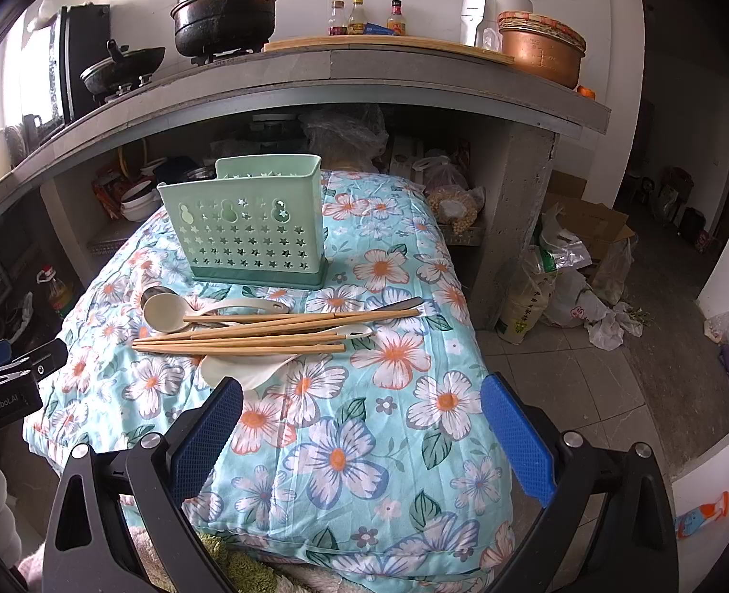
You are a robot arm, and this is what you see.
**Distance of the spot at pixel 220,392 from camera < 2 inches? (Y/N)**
N.

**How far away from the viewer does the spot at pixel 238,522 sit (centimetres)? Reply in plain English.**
The spot at pixel 238,522 lies at roughly 15.5 centimetres from the camera.

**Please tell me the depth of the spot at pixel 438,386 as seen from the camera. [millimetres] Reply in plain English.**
The range from the camera to the spot at pixel 438,386 is 250 millimetres.

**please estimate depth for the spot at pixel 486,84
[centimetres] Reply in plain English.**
The spot at pixel 486,84 lies at roughly 40.4 centimetres from the camera.

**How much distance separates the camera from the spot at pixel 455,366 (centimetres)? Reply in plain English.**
The spot at pixel 455,366 has a depth from the camera of 26.6 centimetres.

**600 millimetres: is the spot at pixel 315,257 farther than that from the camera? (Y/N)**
N.

